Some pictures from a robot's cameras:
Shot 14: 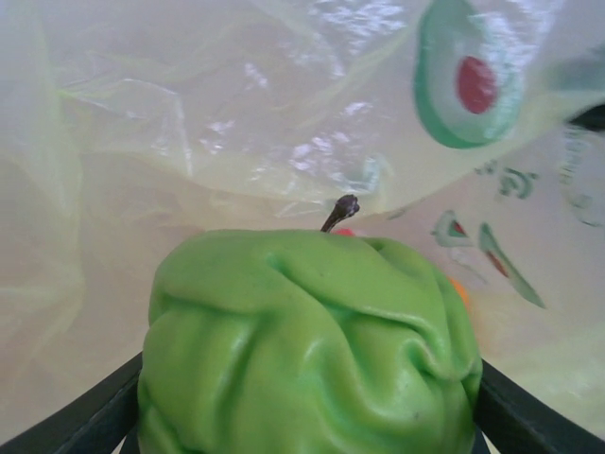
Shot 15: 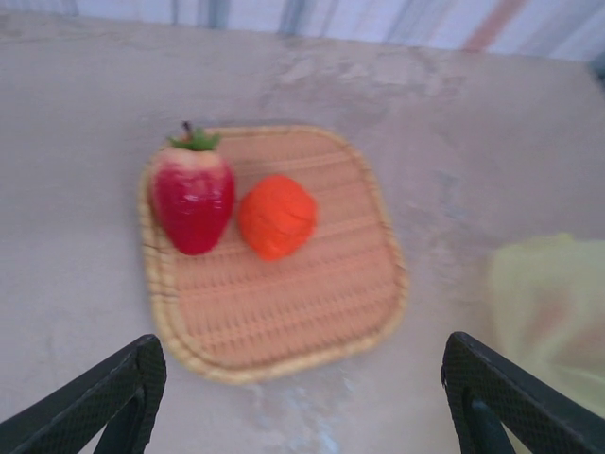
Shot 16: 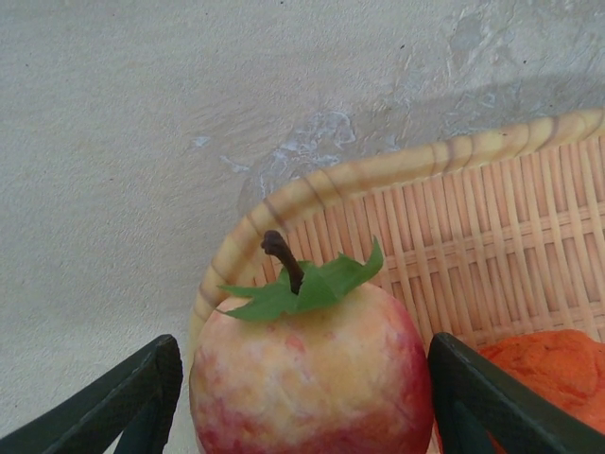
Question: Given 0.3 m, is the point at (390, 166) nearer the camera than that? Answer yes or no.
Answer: yes

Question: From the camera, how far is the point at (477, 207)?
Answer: 0.120 m

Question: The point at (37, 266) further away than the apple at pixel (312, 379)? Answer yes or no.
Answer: yes

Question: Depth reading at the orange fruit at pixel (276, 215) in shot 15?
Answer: 0.251 m

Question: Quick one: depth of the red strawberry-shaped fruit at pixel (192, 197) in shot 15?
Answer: 0.240 m

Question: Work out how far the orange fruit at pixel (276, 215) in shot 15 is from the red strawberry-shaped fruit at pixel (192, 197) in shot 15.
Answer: 0.056 m

